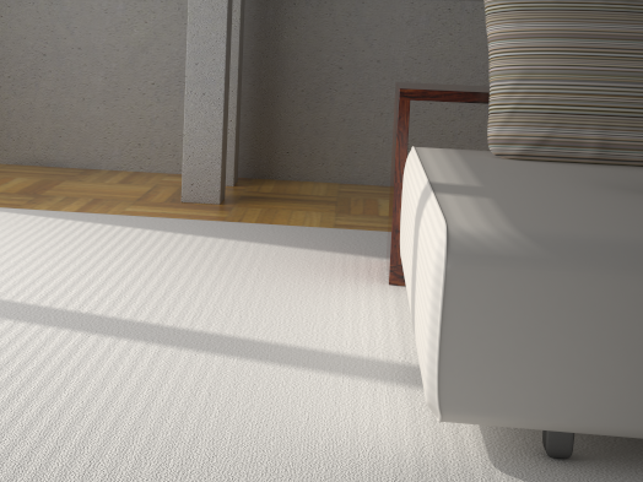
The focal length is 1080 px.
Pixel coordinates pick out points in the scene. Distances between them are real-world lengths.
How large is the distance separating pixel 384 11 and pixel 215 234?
210 cm

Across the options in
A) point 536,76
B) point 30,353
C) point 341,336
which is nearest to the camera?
point 30,353

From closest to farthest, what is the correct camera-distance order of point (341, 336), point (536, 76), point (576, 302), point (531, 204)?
point (576, 302)
point (531, 204)
point (341, 336)
point (536, 76)

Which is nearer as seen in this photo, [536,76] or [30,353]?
[30,353]

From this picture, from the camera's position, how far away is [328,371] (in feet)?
9.93

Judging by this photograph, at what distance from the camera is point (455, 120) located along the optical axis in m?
6.28

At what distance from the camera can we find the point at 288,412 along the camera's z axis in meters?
2.70

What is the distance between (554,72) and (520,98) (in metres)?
0.14

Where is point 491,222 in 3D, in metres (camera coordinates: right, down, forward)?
(0.37, -0.04, 2.46)

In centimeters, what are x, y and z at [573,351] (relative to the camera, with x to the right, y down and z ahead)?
(53, 23, 239)

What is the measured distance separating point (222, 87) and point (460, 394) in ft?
10.5

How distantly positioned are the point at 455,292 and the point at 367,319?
1.19 meters

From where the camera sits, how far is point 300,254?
175 inches

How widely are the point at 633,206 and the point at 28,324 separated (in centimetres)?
175

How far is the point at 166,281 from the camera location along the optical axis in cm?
387

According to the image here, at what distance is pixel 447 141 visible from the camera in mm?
6304

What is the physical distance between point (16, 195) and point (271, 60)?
1.73m

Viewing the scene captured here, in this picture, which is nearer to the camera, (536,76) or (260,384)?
(260,384)

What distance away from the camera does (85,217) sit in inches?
194

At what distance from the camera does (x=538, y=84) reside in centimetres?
361

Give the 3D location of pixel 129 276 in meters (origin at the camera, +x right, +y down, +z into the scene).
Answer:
(-0.69, 0.13, 3.91)

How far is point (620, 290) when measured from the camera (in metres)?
2.37

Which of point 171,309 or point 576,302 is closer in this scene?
point 576,302
